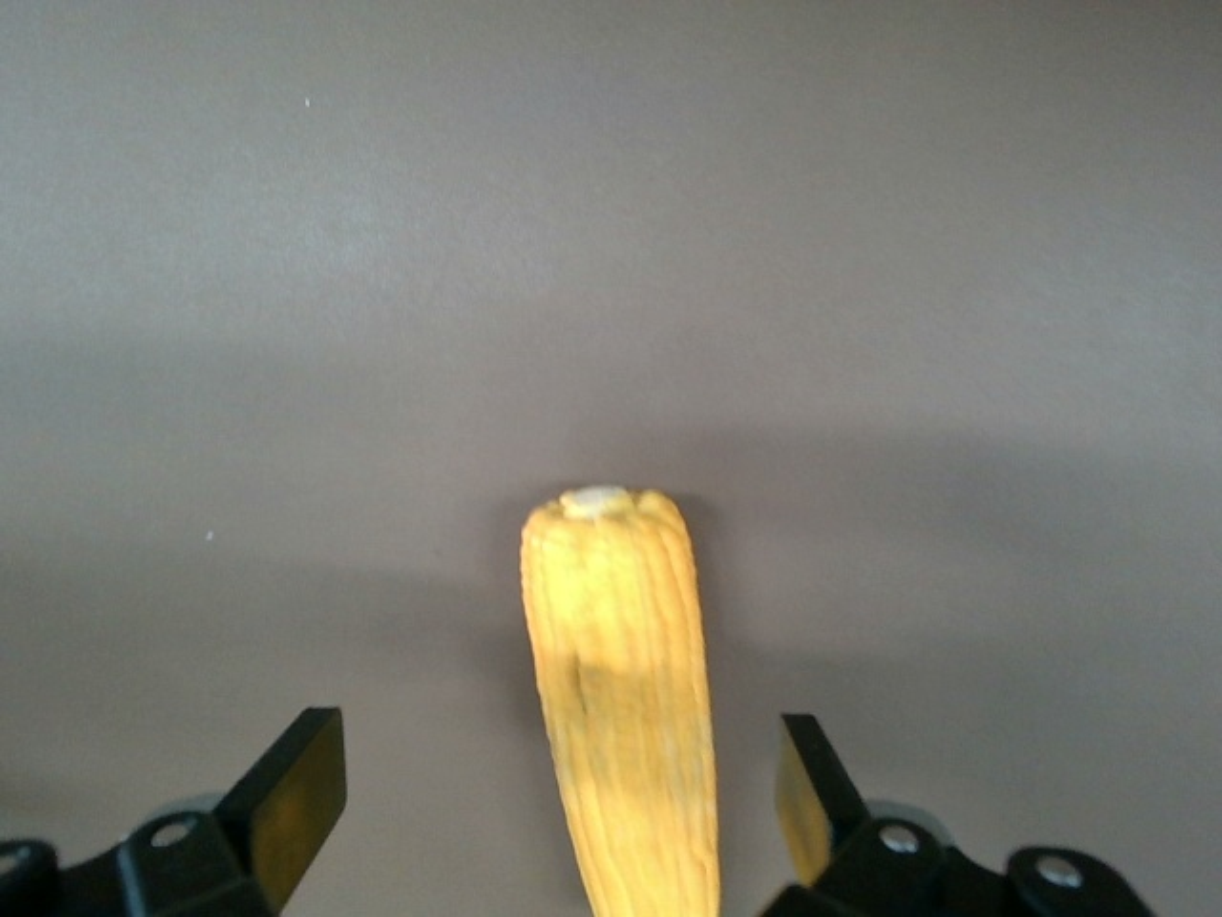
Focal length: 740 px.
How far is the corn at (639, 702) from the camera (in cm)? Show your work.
Actual span ≈ 4.8 cm
Edge pixels: (544, 714), (707, 695)
Apparent span = √((707 - 544)² + (714 - 695)²) = 164 px
Depth = focal length × actual span / apparent span = 740 × 4.8 / 164 = 21.7 cm
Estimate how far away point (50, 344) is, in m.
0.25
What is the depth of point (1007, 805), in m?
0.25
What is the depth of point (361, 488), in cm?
24.8
